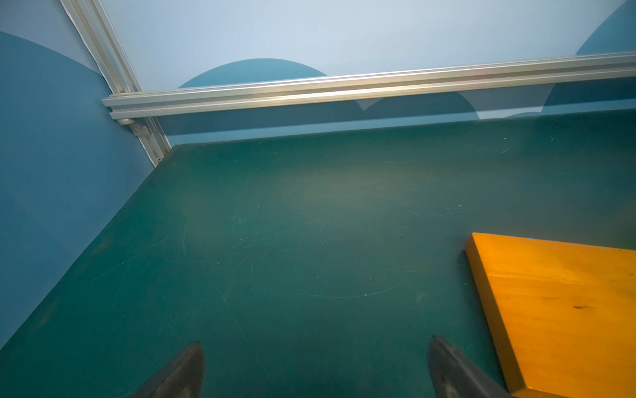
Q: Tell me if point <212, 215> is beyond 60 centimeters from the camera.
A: Nope
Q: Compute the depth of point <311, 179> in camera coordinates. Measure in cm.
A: 32.2 centimeters
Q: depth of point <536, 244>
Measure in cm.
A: 19.6 centimeters
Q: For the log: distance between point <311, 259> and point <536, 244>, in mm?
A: 200 millimeters
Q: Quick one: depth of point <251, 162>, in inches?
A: 14.4 inches
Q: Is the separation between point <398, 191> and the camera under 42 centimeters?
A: Yep
